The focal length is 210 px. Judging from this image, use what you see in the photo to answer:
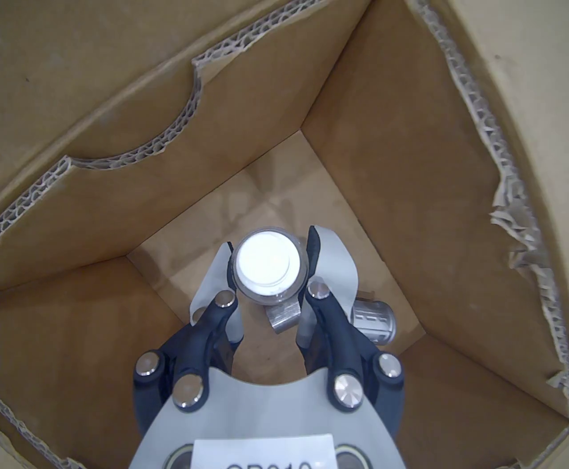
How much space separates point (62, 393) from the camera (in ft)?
0.32

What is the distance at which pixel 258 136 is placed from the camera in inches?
6.32

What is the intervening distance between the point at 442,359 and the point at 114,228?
13.17 inches

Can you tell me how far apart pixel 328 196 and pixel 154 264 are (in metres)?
0.19

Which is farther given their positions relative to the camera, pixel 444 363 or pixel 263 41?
pixel 444 363

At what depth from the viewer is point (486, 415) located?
0.518 ft

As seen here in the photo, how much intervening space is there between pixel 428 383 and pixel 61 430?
11.68 inches

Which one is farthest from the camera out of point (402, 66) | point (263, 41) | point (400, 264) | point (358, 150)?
point (400, 264)

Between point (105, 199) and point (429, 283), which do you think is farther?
point (429, 283)

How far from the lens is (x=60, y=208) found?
0.09 metres

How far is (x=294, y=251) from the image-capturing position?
0.337 feet

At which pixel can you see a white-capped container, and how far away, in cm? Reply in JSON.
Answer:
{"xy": [266, 265], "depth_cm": 10.0}

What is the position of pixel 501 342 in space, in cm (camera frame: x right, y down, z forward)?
(17.0, 8.1, 14.7)

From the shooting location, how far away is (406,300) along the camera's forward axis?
0.26 m

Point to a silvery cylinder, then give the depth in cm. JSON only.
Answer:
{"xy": [373, 319], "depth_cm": 20.6}

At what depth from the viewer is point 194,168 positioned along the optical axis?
138mm

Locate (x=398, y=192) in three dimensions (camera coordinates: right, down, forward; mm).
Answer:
(88, -29, 152)

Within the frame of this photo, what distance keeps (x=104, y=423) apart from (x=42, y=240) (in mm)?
98

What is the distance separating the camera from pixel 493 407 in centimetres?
15.9
